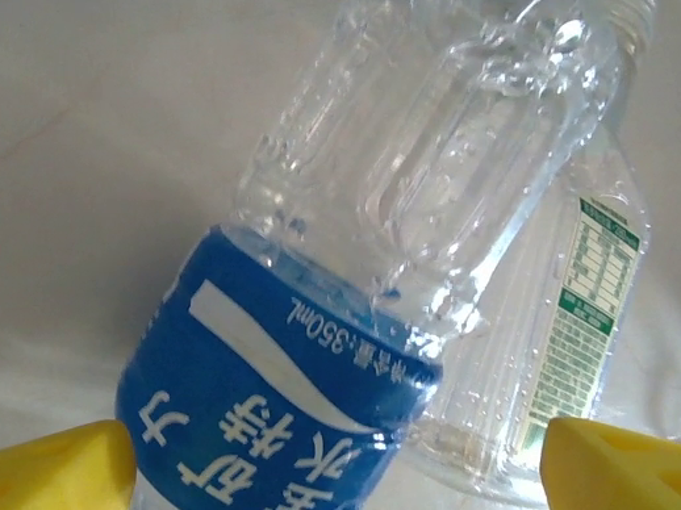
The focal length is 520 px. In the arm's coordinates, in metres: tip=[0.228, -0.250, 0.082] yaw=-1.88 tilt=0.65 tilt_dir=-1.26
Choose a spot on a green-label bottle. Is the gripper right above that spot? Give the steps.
Green-label bottle: at (584, 321)
Going straight down, the gripper lands at: (336, 446)
Error right in the image ~ 0.080 m
Error up in the image ~ 0.012 m
Image right, in the arm's axes = (cos(yaw), sin(yaw)) = (cos(-1.88), sin(-1.88)) = (-0.304, -0.953)
Image up, in the arm's axes = (-sin(yaw), cos(yaw)) = (0.953, -0.304)
Move = error right * image right + error up * image up = 0.080 * (-0.304, -0.953) + 0.012 * (0.953, -0.304) = (-0.013, -0.080) m
New position = tip + move = (0.228, -0.250) + (-0.013, -0.080) = (0.215, -0.330) m
Distance to move = sqrt((-0.013)**2 + (-0.080)**2) = 0.081 m
Lined up (within 0.02 m)? 0.081 >= 0.02, so no
